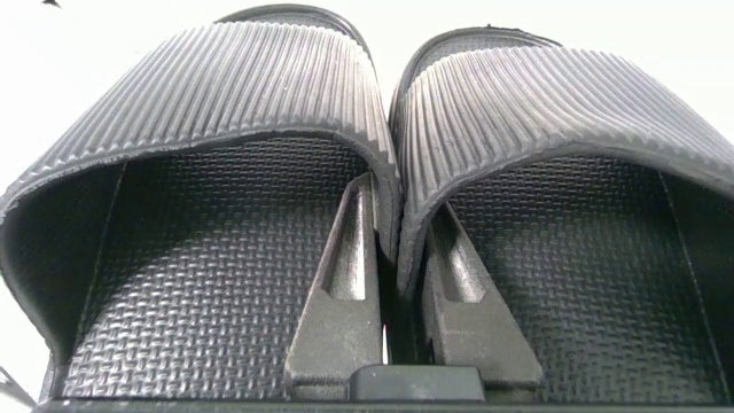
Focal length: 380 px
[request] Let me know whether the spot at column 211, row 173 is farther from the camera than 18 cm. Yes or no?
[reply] no
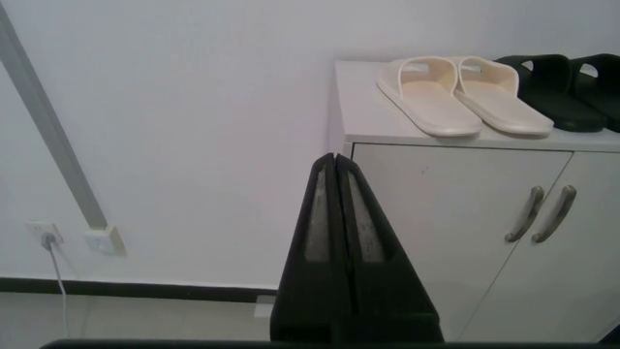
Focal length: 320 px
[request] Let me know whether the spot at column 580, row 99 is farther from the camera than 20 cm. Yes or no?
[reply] yes
